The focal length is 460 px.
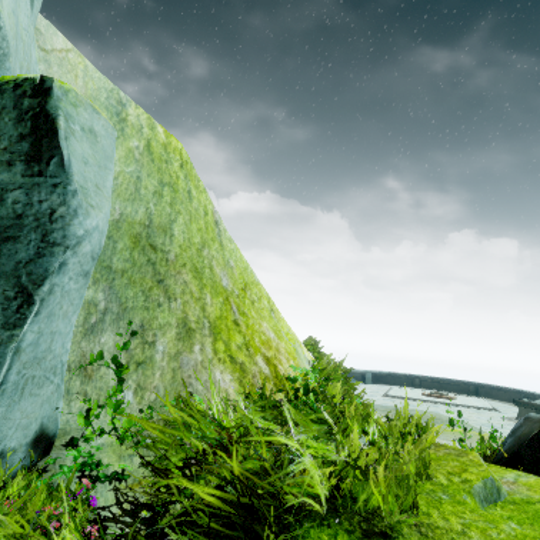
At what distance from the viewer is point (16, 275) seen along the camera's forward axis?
3.22 m

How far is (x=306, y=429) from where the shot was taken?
6.50 ft

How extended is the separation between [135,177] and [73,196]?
8.38ft

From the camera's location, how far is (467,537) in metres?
1.81

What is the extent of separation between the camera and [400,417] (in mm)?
2600

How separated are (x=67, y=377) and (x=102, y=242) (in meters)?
1.36

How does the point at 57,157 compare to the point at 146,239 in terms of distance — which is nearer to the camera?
the point at 57,157

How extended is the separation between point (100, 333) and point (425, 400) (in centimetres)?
2121

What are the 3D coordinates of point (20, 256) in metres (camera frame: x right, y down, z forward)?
(-1.63, -0.09, 3.25)

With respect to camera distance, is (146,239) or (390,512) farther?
(146,239)

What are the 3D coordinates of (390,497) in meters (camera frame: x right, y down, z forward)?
(0.54, 1.00, 1.95)

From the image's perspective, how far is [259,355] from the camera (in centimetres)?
568

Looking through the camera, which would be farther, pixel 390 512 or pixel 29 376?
pixel 29 376

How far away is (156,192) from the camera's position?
6011 mm

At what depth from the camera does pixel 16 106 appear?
351cm

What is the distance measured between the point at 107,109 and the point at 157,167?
0.92m

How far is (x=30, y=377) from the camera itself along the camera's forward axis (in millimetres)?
3318

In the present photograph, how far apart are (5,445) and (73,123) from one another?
232cm

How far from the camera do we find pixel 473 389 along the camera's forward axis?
2851cm

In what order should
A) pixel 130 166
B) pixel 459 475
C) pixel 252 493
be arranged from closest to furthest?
pixel 252 493 → pixel 459 475 → pixel 130 166

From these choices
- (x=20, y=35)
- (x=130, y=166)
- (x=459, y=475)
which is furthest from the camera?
(x=130, y=166)

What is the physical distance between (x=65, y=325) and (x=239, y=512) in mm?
2270

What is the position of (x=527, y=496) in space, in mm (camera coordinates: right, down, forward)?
(1493, 1306, 2462)
